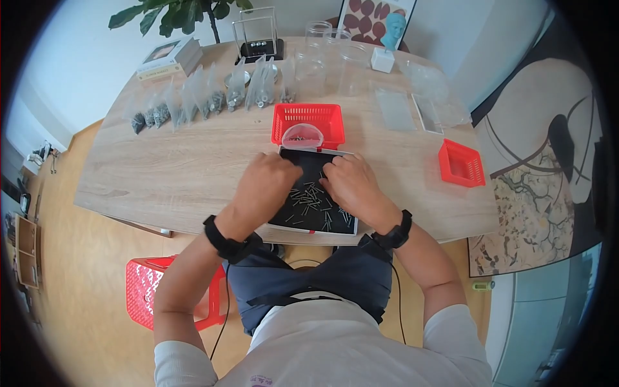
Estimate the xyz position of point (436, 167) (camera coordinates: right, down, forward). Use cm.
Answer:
(35.4, -5.3, 44.6)

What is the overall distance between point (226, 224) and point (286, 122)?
1.015ft

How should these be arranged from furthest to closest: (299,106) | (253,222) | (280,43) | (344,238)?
(280,43) → (299,106) → (344,238) → (253,222)

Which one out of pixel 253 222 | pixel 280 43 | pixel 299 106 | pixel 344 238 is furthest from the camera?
pixel 280 43

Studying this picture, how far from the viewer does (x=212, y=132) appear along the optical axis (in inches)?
18.65

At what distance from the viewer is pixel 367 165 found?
1.162ft

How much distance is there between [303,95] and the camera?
529mm

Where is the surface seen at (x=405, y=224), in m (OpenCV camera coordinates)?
(0.170, 0.062, 0.300)

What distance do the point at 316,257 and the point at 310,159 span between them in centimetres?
80.4

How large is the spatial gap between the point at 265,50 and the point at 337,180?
1.918ft

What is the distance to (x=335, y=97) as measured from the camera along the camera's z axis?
0.523m

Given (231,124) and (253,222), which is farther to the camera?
(231,124)

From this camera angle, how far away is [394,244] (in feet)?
1.014

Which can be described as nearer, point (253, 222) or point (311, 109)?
point (253, 222)

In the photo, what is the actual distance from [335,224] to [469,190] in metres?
0.420

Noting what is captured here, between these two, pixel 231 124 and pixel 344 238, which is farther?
pixel 231 124

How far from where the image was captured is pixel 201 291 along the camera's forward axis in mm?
264

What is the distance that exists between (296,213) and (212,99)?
0.393 m

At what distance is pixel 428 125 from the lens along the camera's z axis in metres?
0.498

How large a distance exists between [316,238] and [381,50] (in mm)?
631

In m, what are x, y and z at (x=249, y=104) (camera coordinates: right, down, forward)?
(-0.149, -0.225, 0.489)

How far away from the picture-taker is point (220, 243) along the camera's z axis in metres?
0.260

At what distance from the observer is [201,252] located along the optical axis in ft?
0.820
